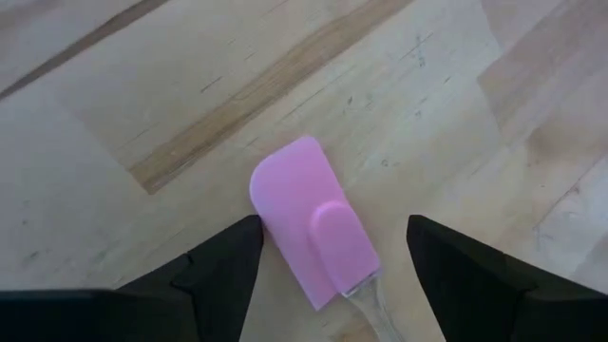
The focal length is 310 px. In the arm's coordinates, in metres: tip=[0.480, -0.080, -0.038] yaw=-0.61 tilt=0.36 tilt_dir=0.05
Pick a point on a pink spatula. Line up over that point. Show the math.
Pink spatula: pixel (309, 218)
Going straight down, the gripper lands at: (329, 223)
Gap right in the image ≈ -0.008 m
Gap up in the image ≈ 0.002 m
Image right, in the arm's axes = (cos(yaw), sin(yaw)) = (cos(-0.61), sin(-0.61)) = (0.820, -0.573)
Image up, in the arm's axes = (-sin(yaw), cos(yaw)) = (0.573, 0.820)
Move = gap right · image right + gap up · image up = -0.008 · (0.820, -0.573) + 0.002 · (0.573, 0.820) = (-0.005, 0.006) m
Target = tip + move = (0.480, -0.080) + (-0.005, 0.006) = (0.475, -0.074) m
Distance to move = √((-0.005)² + 0.006²) = 0.008 m
Lined up before moving (within 0.02 m)? 0.008 < 0.02, so yes
